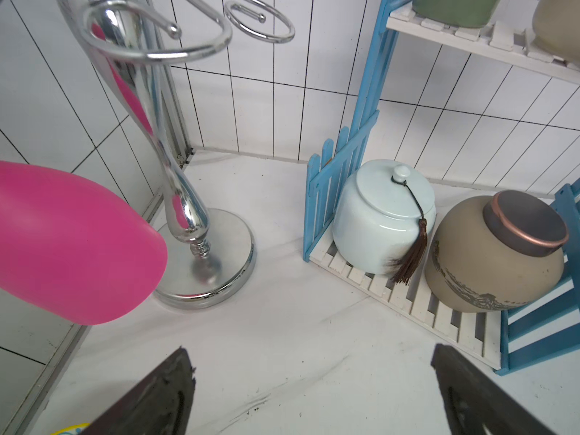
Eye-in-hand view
the chrome stand near (208, 256) to the pale-blue jar near (381, 221) depth separation (millimeters)	66
how much farther point (491, 136) is than point (542, 321) (millimeters)	191
3D dist the brown jar near (491, 264) to the chrome stand near (208, 256) (millimeters)	336
depth of the brown jar near (491, 264) (millimeters)	237
point (499, 268)/point (480, 417) closer to camera	point (480, 417)
real distance point (491, 136) to the pale-blue jar near (381, 221) (millimeters)	364
point (436, 174) z distance from camera (millimeters)	517
distance camera to point (504, 169) (millimeters)	497
